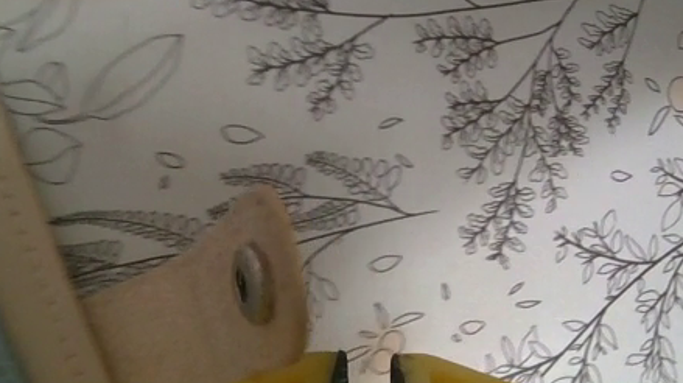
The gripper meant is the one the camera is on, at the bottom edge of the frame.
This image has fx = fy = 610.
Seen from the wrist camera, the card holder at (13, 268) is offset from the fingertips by 6 centimetres to the left.
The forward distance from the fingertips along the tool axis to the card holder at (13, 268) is 1 centimetre.
